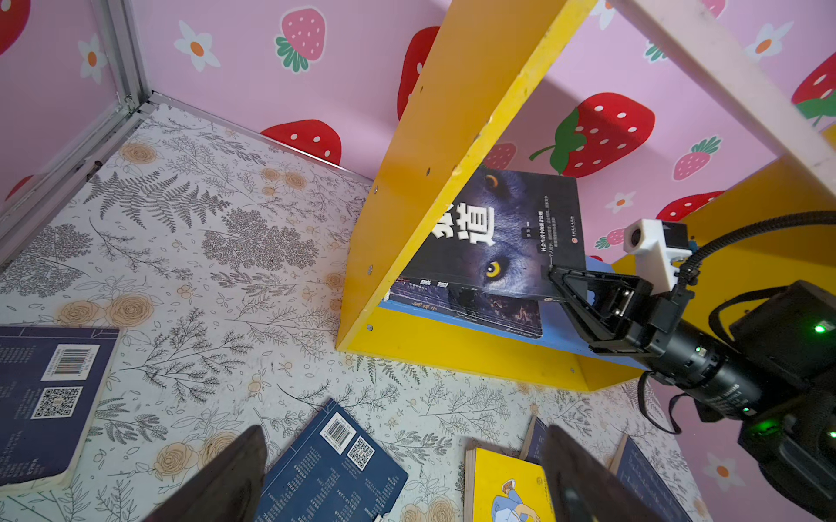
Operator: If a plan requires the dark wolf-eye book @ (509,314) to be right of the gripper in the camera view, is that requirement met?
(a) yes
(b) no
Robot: (a)
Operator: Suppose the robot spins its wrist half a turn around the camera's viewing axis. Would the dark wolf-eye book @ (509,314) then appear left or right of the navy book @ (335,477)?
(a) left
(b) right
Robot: (a)
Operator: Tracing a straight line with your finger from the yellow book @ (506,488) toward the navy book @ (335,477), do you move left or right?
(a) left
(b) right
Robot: (a)
